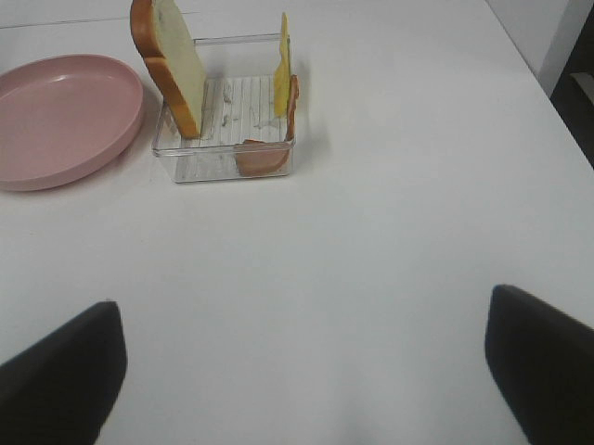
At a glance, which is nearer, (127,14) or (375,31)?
(375,31)

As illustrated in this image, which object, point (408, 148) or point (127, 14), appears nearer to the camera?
point (408, 148)

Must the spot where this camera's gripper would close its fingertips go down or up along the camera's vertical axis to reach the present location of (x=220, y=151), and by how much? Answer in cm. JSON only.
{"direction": "up", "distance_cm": 8.0}

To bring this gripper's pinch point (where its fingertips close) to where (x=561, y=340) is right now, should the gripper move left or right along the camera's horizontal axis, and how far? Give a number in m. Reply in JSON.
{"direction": "right", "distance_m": 0.050}

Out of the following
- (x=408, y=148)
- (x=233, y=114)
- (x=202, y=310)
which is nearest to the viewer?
(x=202, y=310)

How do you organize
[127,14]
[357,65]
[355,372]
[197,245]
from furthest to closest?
[127,14], [357,65], [197,245], [355,372]

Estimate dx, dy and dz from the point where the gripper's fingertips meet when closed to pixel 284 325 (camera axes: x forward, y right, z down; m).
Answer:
(0.235, -0.010, 0.061)

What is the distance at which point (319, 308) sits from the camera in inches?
14.29

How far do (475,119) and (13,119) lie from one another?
1.675 feet

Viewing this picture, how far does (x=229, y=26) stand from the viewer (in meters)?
0.646

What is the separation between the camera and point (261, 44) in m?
0.543

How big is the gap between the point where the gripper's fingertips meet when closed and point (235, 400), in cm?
23.1

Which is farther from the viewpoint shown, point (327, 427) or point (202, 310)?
point (202, 310)

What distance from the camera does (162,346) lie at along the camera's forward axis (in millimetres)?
351

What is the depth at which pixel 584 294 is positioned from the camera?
359 millimetres

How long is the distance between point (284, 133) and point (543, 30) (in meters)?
0.306

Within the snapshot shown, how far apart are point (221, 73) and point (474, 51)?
311 mm

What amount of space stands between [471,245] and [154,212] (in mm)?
285

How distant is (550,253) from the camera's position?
38.4 cm

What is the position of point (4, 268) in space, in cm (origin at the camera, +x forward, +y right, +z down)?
(40.5, -25.3, 5.4)

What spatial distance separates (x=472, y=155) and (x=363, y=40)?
234 mm

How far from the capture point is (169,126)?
470mm

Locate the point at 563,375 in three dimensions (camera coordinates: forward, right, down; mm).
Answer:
(90, 51, 32)

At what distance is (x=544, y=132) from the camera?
476 mm

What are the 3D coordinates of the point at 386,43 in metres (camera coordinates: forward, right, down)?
(0.595, 0.114, -0.207)

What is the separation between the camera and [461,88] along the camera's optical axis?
1.731 ft

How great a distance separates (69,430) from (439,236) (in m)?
0.350
